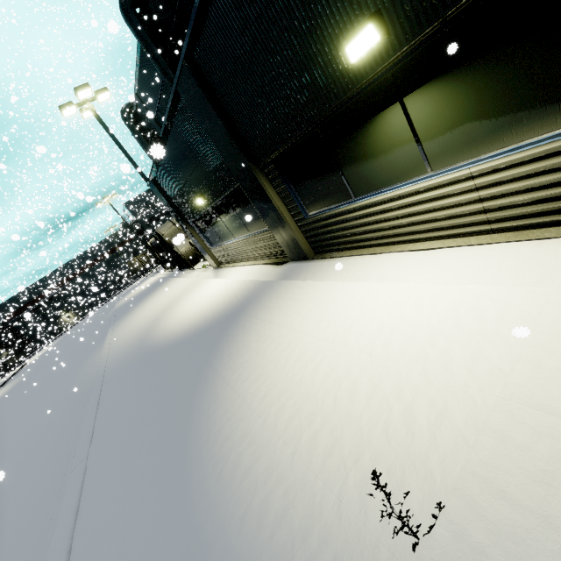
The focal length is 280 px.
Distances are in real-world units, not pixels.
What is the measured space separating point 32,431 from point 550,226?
14.4 meters

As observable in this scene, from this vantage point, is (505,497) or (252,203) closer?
(505,497)

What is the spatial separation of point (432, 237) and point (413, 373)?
2.75 meters

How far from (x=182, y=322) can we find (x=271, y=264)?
338 cm

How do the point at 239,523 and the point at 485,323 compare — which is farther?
the point at 485,323

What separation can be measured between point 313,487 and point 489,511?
120cm

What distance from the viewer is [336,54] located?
12.2ft

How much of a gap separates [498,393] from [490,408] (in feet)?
0.47

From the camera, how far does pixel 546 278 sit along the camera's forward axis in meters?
2.77

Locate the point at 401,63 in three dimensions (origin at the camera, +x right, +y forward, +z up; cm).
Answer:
(145, 336, 260)

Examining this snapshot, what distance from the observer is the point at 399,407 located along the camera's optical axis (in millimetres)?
2396

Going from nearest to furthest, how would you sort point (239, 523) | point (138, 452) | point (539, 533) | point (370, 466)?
point (539, 533) < point (370, 466) < point (239, 523) < point (138, 452)

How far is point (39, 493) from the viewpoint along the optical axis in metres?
5.52

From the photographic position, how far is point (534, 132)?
2957 millimetres

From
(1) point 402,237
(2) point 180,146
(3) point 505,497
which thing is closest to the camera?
(3) point 505,497

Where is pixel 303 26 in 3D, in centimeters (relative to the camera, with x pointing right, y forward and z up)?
(31, 378, 342)

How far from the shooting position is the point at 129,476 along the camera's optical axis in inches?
150

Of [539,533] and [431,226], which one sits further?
[431,226]

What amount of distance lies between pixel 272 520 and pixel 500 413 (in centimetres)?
190

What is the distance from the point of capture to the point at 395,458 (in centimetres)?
210

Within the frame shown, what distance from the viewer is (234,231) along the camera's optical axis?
10.6 m

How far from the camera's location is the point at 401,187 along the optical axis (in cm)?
438

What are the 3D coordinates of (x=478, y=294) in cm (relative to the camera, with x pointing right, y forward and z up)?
(206, 293, -15)
